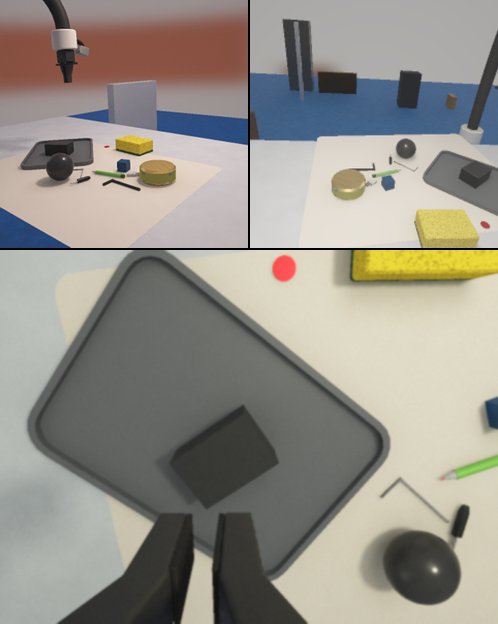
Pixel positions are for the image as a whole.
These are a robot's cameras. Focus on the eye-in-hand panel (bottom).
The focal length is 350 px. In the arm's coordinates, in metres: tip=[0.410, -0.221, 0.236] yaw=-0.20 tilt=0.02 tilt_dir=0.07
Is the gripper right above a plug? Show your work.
Plug: at (460, 524)
Where the gripper would land: (227, 397)
Gap right in the picture ≈ 0.227 m
Gap up in the picture ≈ -0.126 m
Picture right, in the arm's axes = (cos(yaw), sin(yaw)) = (cos(-0.20), sin(-0.20)) = (0.980, -0.199)
Picture up, in the arm's axes = (-sin(yaw), cos(yaw)) = (0.199, 0.980)
Move = gap right × picture right + gap up × picture up = 0.227 × (0.980, -0.199) + (-0.126) × (0.199, 0.980) = (0.197, -0.169) m
Target = tip + move = (0.410, -0.221) + (0.197, -0.169) = (0.607, -0.390) m
Length of the move = √(0.197² + (-0.169)²) = 0.260 m
Lined up (within 0.02 m)? 0.260 ≥ 0.02, so no
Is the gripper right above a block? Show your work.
Block: at (224, 458)
Where the gripper would land: (227, 397)
Gap right in the picture ≈ -0.003 m
Gap up in the picture ≈ -0.044 m
Picture right, in the arm's axes = (cos(yaw), sin(yaw)) = (cos(-0.20), sin(-0.20)) = (0.980, -0.199)
Picture up, in the arm's axes = (-sin(yaw), cos(yaw)) = (0.199, 0.980)
Move = gap right × picture right + gap up × picture up = -0.003 × (0.980, -0.199) + (-0.044) × (0.199, 0.980) = (-0.012, -0.043) m
Target = tip + move = (0.410, -0.221) + (-0.012, -0.043) = (0.398, -0.264) m
Length of the move = √((-0.012)² + (-0.043)²) = 0.045 m
Lined up (within 0.02 m)? 0.045 ≥ 0.02, so no
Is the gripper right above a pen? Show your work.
Pen: at (473, 468)
Where the gripper would land: (227, 397)
Gap right in the picture ≈ 0.229 m
Gap up in the picture ≈ -0.068 m
Picture right, in the arm's axes = (cos(yaw), sin(yaw)) = (cos(-0.20), sin(-0.20)) = (0.980, -0.199)
Picture up, in the arm's axes = (-sin(yaw), cos(yaw)) = (0.199, 0.980)
Move = gap right × picture right + gap up × picture up = 0.229 × (0.980, -0.199) + (-0.068) × (0.199, 0.980) = (0.211, -0.112) m
Target = tip + move = (0.410, -0.221) + (0.211, -0.112) = (0.621, -0.333) m
Length of the move = √(0.211² + (-0.112)²) = 0.239 m
Lined up (within 0.02 m)? 0.239 ≥ 0.02, so no
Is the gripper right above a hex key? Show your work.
Hex key: at (416, 495)
Where the gripper would land: (227, 397)
Gap right in the picture ≈ 0.182 m
Gap up in the picture ≈ -0.097 m
Picture right, in the arm's axes = (cos(yaw), sin(yaw)) = (cos(-0.20), sin(-0.20)) = (0.980, -0.199)
Picture up, in the arm's axes = (-sin(yaw), cos(yaw)) = (0.199, 0.980)
Move = gap right × picture right + gap up × picture up = 0.182 × (0.980, -0.199) + (-0.097) × (0.199, 0.980) = (0.159, -0.131) m
Target = tip + move = (0.410, -0.221) + (0.159, -0.131) = (0.569, -0.352) m
Length of the move = √(0.159² + (-0.131)²) = 0.206 m
Lined up (within 0.02 m)? 0.206 ≥ 0.02, so no
